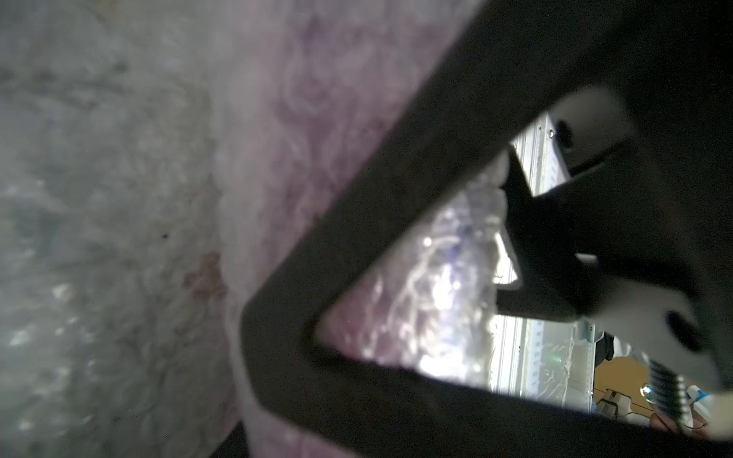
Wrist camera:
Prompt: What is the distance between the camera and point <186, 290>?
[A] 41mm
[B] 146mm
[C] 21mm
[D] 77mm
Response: [D]

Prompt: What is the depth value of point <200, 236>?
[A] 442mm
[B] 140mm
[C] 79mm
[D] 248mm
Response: [C]

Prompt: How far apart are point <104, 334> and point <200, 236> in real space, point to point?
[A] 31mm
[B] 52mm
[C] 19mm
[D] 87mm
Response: [A]

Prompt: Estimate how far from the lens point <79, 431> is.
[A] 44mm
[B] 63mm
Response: [B]

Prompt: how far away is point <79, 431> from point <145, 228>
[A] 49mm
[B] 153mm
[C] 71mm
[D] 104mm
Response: [A]

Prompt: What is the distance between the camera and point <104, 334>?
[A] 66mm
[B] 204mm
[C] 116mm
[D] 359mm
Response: [A]

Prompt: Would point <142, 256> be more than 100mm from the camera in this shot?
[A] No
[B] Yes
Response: [A]

